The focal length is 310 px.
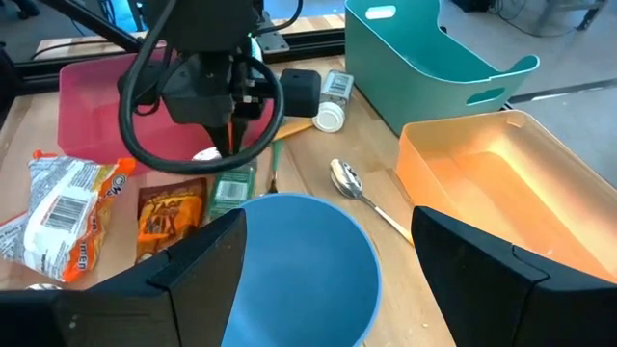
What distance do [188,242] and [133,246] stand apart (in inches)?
11.62

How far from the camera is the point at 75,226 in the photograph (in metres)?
0.28

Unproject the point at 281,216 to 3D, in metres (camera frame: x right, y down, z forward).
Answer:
(-0.025, 0.044, 0.300)

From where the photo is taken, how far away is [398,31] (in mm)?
596

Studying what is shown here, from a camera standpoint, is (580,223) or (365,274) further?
(580,223)

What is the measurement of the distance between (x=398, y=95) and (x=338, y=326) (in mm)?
315

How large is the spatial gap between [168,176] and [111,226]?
0.08 m

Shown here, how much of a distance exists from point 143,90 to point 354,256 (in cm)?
23.8

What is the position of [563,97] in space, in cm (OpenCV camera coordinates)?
(178.0, -50.2, 215.7)

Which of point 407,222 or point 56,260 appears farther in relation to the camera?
point 407,222

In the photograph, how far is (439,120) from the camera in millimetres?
390

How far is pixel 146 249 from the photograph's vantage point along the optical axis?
0.29m

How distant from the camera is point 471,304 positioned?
3.23 inches

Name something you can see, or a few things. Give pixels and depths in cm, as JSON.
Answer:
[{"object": "jar", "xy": [334, 99], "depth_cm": 45.5}, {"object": "bowl", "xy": [294, 260], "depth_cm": 31.0}]

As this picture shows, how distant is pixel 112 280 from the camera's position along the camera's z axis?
6.1 centimetres

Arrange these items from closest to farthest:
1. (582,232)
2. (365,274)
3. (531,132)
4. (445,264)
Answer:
1. (445,264)
2. (365,274)
3. (582,232)
4. (531,132)

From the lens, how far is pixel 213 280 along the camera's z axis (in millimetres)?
78

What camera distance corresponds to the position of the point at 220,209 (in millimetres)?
313
